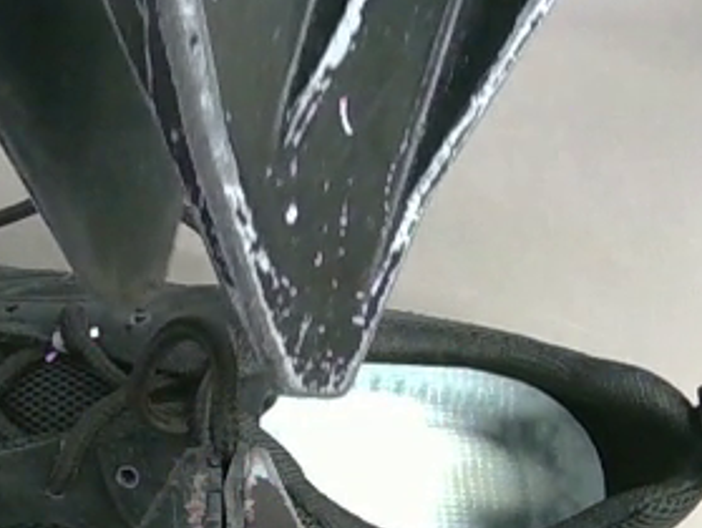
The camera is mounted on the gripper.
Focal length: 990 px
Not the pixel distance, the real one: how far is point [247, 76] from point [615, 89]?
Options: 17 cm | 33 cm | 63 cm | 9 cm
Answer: 33 cm
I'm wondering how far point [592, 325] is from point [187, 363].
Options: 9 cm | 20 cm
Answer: 20 cm
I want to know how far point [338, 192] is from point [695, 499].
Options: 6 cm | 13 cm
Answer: 13 cm
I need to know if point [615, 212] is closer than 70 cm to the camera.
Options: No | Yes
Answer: Yes
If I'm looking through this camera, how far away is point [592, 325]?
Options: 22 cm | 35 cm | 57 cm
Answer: 35 cm
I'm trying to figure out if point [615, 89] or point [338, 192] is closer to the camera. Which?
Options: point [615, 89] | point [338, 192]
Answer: point [338, 192]
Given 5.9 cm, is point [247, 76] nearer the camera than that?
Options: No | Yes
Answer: No
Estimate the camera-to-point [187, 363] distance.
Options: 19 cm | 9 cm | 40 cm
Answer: 19 cm
